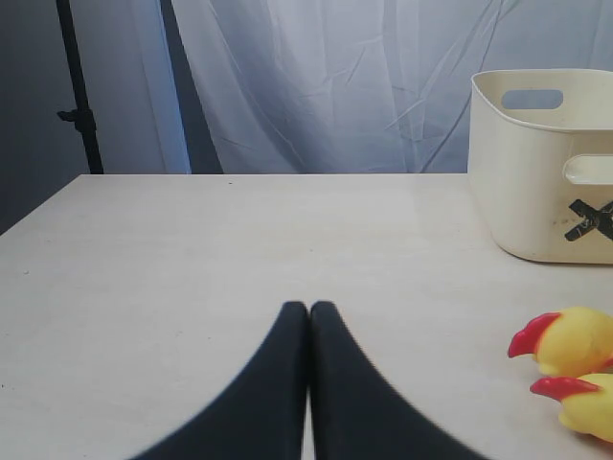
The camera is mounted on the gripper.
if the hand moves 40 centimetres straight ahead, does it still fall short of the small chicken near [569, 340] No.
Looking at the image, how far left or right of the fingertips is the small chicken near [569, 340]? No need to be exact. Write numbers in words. Right eighteen centimetres.
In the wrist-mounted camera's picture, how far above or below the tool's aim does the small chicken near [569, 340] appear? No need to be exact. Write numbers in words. Down twelve centimetres.
